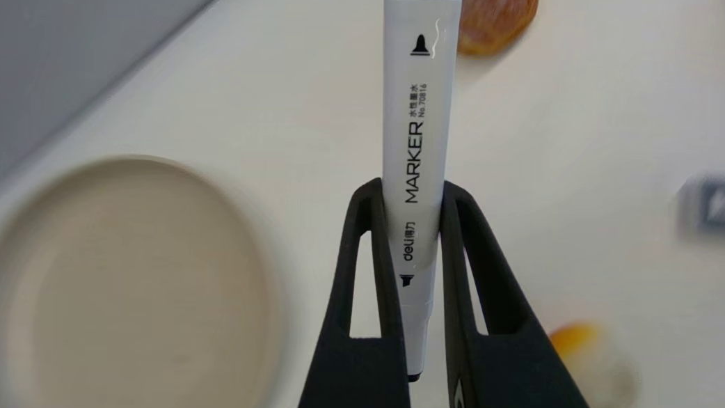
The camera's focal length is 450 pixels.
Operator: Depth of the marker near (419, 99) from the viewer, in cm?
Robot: ~9.8 centimeters
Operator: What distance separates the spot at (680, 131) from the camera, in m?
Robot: ~0.275 meters
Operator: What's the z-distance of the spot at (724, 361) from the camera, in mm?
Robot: ~245 millimeters
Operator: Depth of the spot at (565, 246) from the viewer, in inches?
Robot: ~10.8 inches
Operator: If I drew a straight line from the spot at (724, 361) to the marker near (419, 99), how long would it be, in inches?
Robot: ~10.6 inches
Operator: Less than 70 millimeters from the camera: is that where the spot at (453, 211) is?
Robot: no
